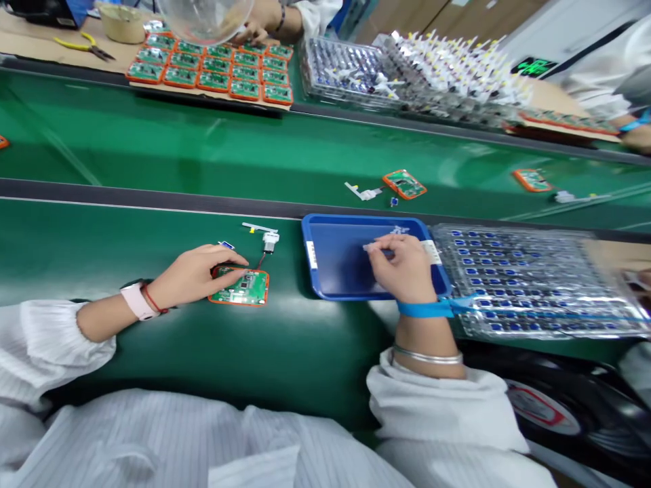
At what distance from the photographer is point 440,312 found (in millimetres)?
309

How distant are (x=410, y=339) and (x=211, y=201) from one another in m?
0.342

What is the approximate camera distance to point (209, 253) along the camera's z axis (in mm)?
214

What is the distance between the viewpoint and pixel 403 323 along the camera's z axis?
0.321 metres

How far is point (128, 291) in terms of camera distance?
153mm

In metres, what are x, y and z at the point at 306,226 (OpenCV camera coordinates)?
(-0.028, -0.035, 0.331)

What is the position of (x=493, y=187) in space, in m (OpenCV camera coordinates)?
(0.913, -0.448, 1.767)

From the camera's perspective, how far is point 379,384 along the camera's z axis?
0.291m

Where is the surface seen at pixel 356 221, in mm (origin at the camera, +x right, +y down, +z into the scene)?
(43, -50, 392)

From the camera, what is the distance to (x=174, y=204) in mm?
247

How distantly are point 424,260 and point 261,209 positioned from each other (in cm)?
22.3

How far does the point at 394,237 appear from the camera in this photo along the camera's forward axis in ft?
1.215

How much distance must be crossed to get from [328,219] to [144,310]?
30.2 centimetres

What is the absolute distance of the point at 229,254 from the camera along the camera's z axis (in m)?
0.234

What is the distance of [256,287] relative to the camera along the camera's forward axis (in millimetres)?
272

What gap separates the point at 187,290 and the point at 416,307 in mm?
264
